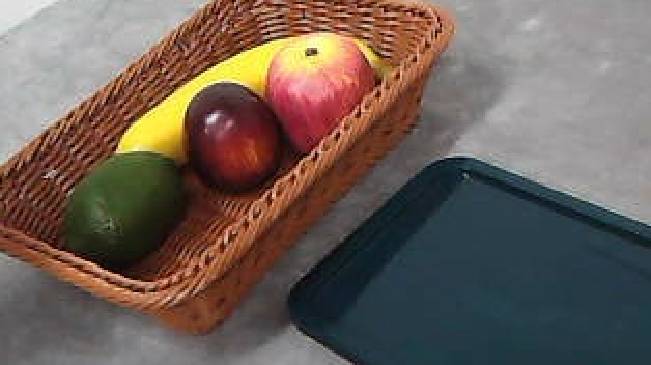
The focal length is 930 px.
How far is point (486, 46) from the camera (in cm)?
68.4
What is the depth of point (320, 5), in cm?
66.3
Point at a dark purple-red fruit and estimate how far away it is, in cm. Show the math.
Pixel: (233, 137)
Edges: (235, 86), (235, 191)
Span in pixels = 191 - 86 = 105 px
Actual span: about 6.5 cm
Depth = focal length * actual span / span in pixels = 930 * 6.5 / 105 = 57.6 cm
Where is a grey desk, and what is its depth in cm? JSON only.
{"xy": [643, 5], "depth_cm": 68.2}
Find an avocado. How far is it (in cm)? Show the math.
Pixel: (123, 208)
Edges: (77, 183), (170, 230)
Span in pixels = sqrt((170 - 77)^2 + (230 - 183)^2) = 104 px
Actual span: about 5.9 cm
Depth = focal length * actual span / span in pixels = 930 * 5.9 / 104 = 52.8 cm
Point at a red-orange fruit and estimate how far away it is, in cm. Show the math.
Pixel: (320, 90)
Edges: (276, 117), (357, 44)
Span in pixels = sqrt((357 - 276)^2 + (117 - 44)^2) = 109 px
Actual span: about 6.8 cm
Depth = focal length * actual span / span in pixels = 930 * 6.8 / 109 = 58.0 cm
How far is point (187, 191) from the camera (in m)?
0.613
